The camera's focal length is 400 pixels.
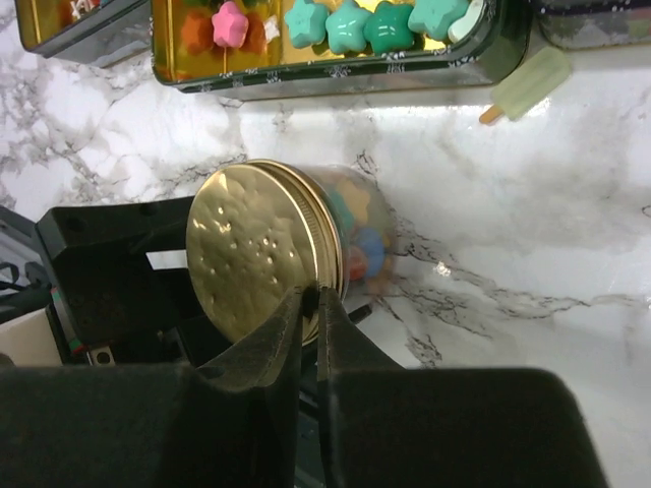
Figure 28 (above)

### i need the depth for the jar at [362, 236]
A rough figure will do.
7 inches

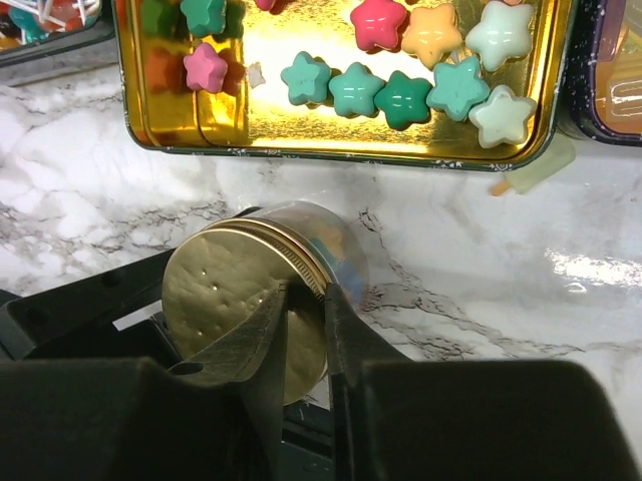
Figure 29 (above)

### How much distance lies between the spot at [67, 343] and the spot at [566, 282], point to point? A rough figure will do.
9 inches

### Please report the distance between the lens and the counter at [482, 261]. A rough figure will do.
7 inches

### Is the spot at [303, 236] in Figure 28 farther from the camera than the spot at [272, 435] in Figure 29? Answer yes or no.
yes

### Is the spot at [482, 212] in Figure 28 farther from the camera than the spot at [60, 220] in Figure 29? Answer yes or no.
no

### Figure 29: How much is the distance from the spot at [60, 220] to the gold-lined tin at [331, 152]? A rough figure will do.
10 inches

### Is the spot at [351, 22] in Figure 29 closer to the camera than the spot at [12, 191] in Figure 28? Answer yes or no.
yes

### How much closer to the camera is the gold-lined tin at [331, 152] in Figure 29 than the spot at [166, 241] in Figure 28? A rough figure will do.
2 inches

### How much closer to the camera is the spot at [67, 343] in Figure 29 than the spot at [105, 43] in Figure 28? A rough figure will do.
4 inches

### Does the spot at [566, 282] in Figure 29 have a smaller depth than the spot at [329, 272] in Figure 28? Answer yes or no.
no

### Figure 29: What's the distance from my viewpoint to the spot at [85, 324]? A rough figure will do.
6 inches

